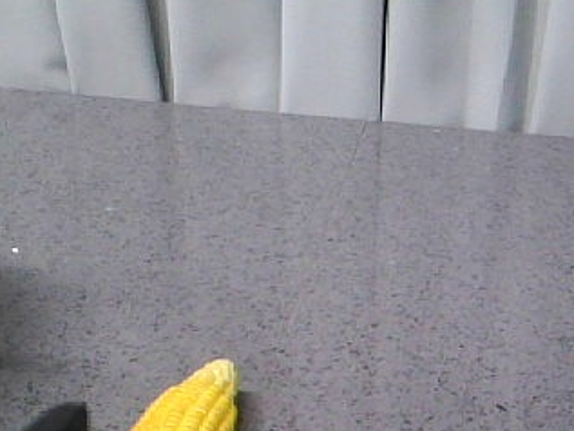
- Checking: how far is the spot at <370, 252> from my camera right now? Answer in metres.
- Around 0.589 metres.
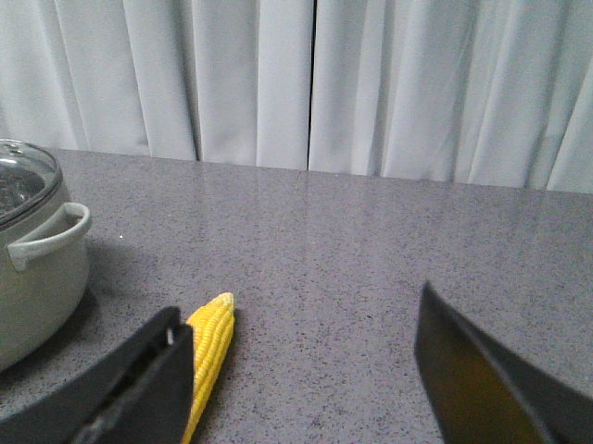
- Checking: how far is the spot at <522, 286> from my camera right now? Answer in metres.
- Around 0.514 metres.
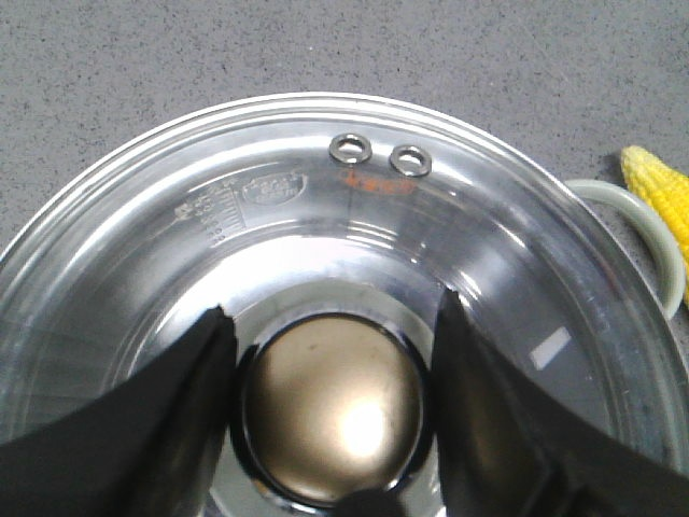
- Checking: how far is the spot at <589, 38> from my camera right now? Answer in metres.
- Around 0.411 metres.
